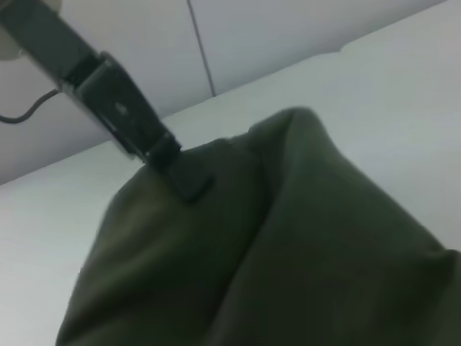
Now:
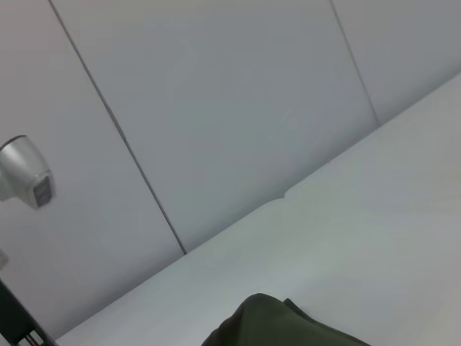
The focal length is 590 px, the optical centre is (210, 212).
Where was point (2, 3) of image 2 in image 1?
out of view
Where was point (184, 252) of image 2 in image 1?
[213, 94]
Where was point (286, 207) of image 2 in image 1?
[341, 64]
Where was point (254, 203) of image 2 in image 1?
[302, 54]
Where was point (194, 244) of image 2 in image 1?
[227, 87]
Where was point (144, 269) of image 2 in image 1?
[166, 104]
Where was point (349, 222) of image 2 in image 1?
[417, 91]
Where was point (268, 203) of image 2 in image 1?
[319, 56]
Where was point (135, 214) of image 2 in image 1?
[166, 39]
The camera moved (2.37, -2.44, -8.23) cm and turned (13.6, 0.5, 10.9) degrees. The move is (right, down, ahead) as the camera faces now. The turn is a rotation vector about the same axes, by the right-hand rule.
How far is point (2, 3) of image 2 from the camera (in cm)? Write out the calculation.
Same point in image 1: out of view, so can't triangulate
Depth ~ 73.5 cm
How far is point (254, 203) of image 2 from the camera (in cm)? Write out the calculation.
Same point in image 1: (302, 54)
Lens distortion: small
Without the rotation = (302, 54) rotated by (-13.6, -0.5, -10.9) degrees = (276, 184)
Parallax in x = 276 - 254 = 22 px
Pixels from centre = 276 - 210 = 66 px
Depth = (focal length * move right - pixels from centre * move ahead) / parallax = (590 * 2.37 - 66 * (-8.23)) / 22 = (1398.3 - (-543.18)) / 22 = 1941.48 / 22 = 88.2 cm
